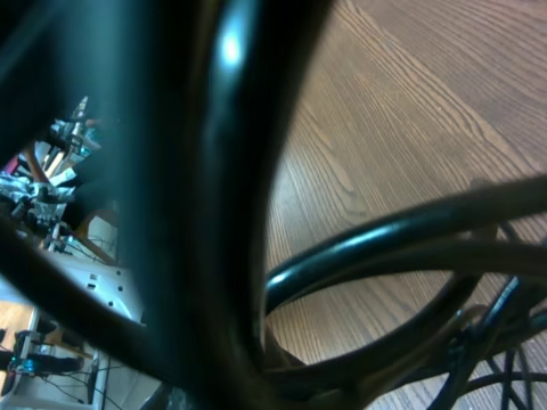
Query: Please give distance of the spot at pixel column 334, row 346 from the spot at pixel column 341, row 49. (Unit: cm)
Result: 50.6 centimetres
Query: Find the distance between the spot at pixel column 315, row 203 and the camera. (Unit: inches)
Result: 21.3 inches
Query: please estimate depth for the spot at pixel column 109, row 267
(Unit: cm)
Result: 38.7 centimetres
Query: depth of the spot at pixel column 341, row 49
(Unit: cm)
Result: 67.0 centimetres
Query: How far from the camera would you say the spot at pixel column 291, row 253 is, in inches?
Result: 20.9 inches
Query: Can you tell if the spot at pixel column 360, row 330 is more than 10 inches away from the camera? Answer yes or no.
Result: yes
